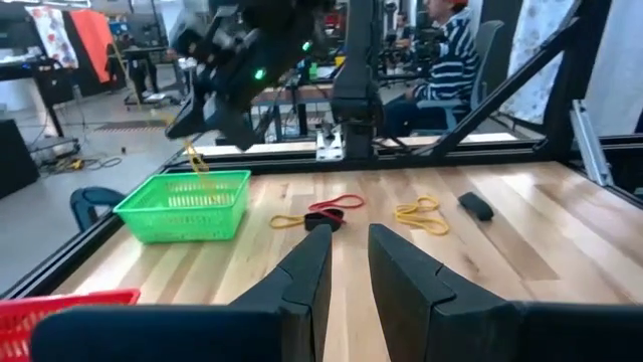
With respect to the green basket at pixel x=173, y=211, is the red basket at pixel x=23, y=312 on the right or the left as seen in the photo?
Answer: left
If someone dragged the green basket at pixel x=173, y=211 to the red basket at pixel x=23, y=312, would that drag bring the object closer to the camera or farther from it?
Answer: closer
To reach the red basket at pixel x=23, y=312 in this image, which way should the green basket at pixel x=173, y=211 go vertically?
Answer: down
